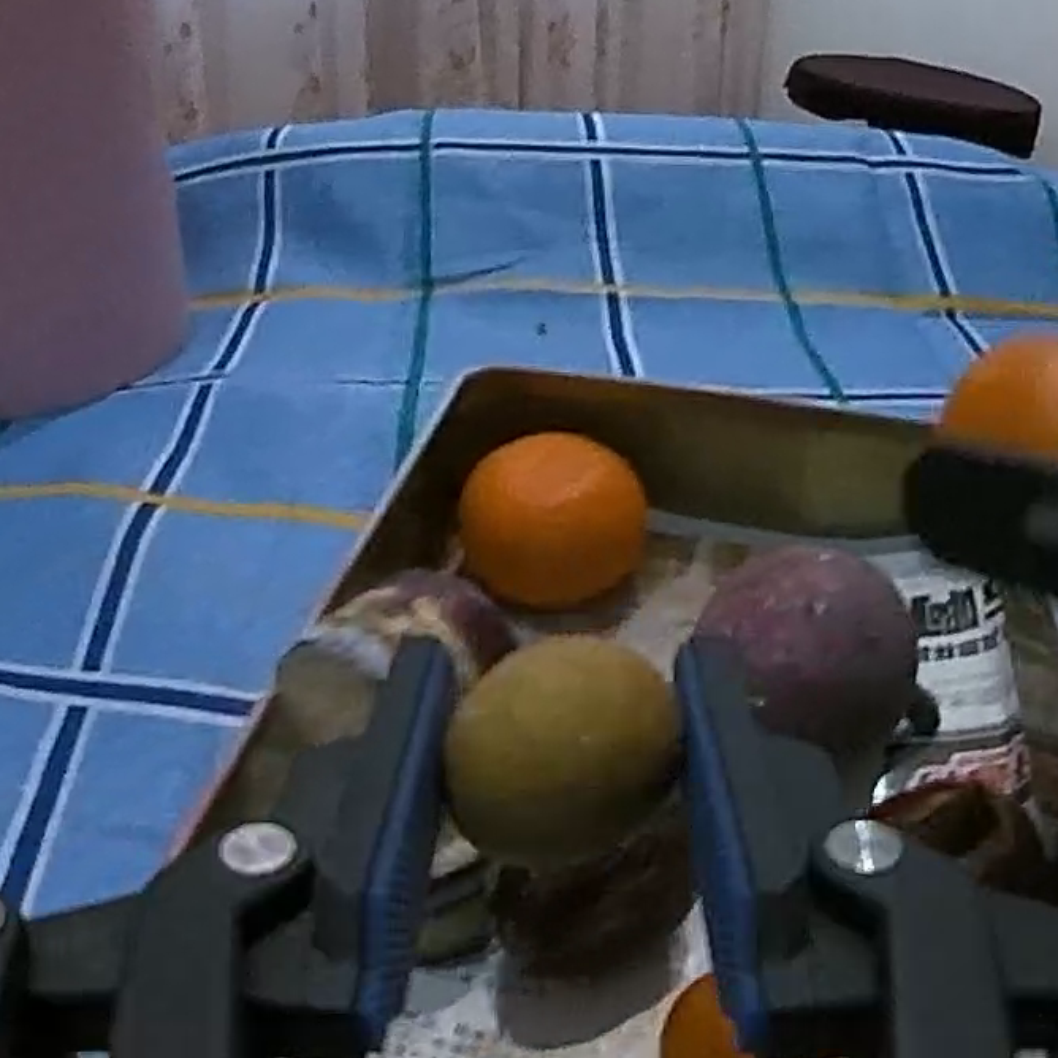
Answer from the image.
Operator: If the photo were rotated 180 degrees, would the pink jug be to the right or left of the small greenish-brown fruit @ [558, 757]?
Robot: right
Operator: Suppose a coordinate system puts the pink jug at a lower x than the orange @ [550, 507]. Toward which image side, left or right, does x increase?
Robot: right
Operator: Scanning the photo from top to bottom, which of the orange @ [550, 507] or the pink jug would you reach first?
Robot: the pink jug
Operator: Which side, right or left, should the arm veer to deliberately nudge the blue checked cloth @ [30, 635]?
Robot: left
